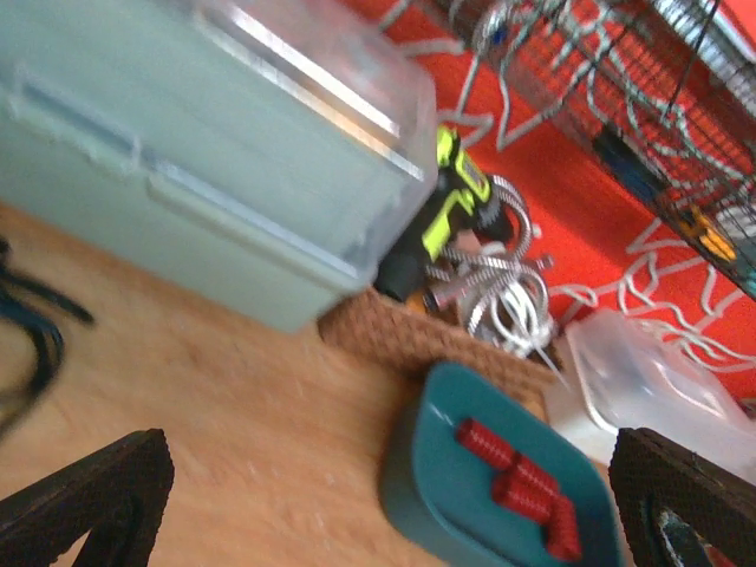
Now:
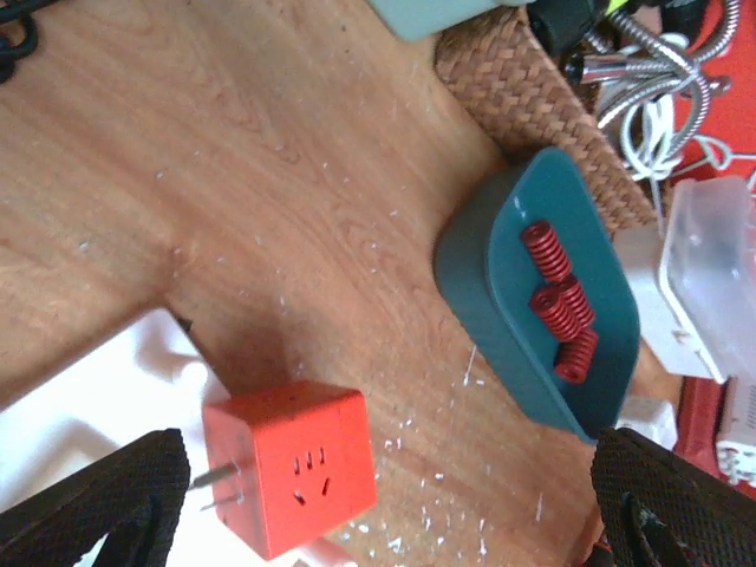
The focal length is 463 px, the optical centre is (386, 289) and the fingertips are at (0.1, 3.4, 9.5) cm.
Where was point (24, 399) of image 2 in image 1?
out of view
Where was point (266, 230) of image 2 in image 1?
[209, 559]
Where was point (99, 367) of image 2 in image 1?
out of view
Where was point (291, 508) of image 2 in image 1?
out of view
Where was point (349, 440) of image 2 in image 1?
out of view
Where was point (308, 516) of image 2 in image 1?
out of view
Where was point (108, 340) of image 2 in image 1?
out of view
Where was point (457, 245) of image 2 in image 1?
[396, 483]
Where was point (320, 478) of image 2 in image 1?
out of view
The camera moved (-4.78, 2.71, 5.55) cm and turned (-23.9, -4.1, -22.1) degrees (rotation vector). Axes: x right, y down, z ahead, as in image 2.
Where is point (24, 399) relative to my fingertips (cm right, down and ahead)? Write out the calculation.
Same point in image 1: out of view, so can't triangulate
Estimated depth: about 18.4 cm
Right of the camera: about -14.6 cm
Down from the camera: about 4.5 cm
Offset = (right, down, depth) - fingertips = (-14.6, 4.5, 18.4) - (0.1, 3.4, 9.5) = (-14.7, 1.1, 8.9) cm
Is that point where the fingertips would close? no
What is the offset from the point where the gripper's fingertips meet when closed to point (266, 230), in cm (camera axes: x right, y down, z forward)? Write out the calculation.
Same point in image 1: (209, 559)
Lens distortion: small
With the camera's turn undone = (209, 559) rotated by (23.9, 4.1, 22.1) degrees = (220, 275)
Disparity in x = 220 - 266 = -46 px
Pixels from centre = 220 - 386 = -166 px
Depth = (focal length * move right - pixels from centre * move ahead) / disparity = (463 * (-4.78) - (-166) * 5.55) / (-46) = (-2213.14 - (-921.3)) / (-46) = -1291.84 / (-46) = 28.1 cm
Right of the camera = (x - centre x) * depth / focal length = (266 - 386) * 28.1 / 463 = -7.3 cm
Down from the camera = (y - centre y) * depth / focal length = (230 - 289) * 28.1 / 463 = -3.6 cm
Offset = (right, down, depth) - fingertips = (-7.3, -3.6, 28.1) - (0.1, 3.4, 9.5) = (-7.4, -7.0, 18.6) cm
Is that point where the fingertips would close? no
